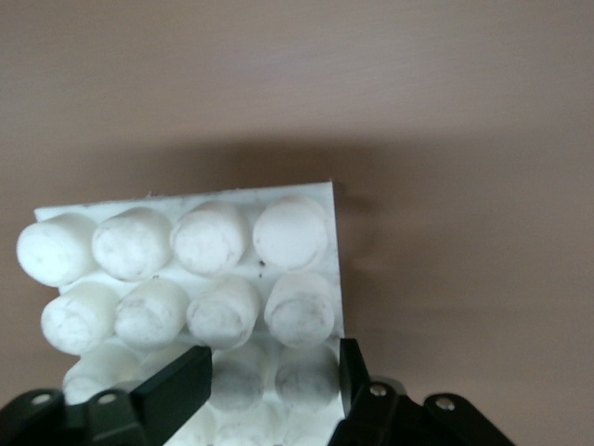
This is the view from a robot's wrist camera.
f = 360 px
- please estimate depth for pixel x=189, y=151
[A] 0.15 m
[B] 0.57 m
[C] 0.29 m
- [A] 0.15 m
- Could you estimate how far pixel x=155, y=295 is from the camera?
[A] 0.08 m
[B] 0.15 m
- [B] 0.15 m
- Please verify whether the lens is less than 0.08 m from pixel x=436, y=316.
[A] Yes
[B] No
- [B] No
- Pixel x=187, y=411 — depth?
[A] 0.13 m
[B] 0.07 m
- [A] 0.13 m
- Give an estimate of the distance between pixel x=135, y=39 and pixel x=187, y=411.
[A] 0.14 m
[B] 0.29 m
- [A] 0.14 m
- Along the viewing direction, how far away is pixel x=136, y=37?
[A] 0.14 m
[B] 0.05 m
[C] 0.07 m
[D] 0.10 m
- [A] 0.14 m
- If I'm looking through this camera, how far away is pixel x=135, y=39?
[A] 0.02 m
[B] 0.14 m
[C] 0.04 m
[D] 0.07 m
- [B] 0.14 m
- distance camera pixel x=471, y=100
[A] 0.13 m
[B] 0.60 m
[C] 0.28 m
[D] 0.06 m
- [A] 0.13 m
